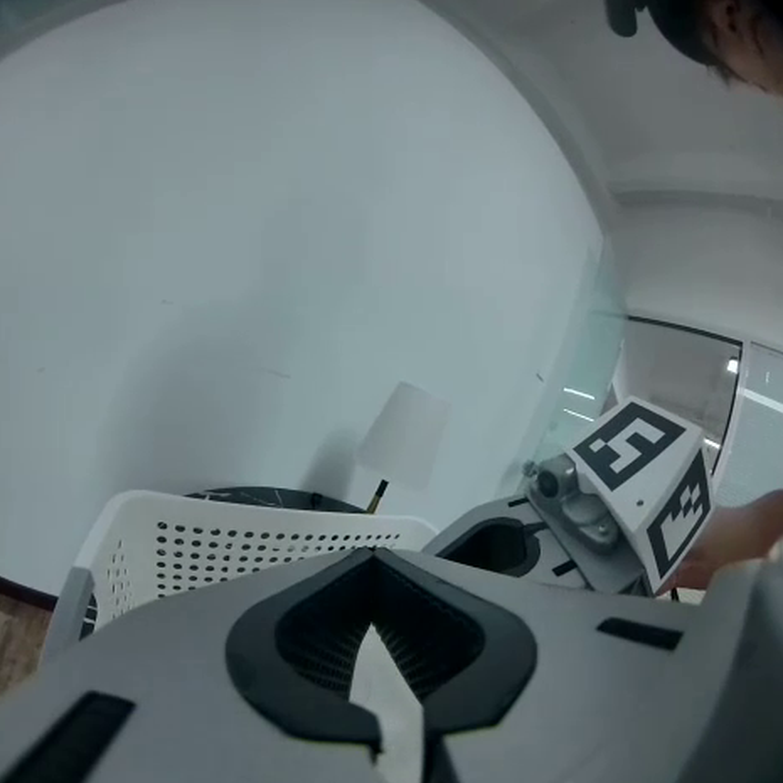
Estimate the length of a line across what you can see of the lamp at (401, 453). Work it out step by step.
Physical size ≈ 13.4 cm
Endpoints: (366, 437), (431, 468)
Apparent size = √((431 − 366)² + (468 − 437)²) = 72 px
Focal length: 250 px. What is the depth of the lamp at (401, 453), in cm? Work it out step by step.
Distance = focal length × physical size / apparent size = 250 × 13.4 / 72 = 46.5 cm
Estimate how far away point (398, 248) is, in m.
0.57
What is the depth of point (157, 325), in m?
0.41
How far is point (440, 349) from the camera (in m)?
0.72
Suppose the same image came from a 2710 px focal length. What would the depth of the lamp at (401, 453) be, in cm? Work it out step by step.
Distance = focal length × physical size / apparent size = 2710 × 13.4 / 72 = 504.4 cm
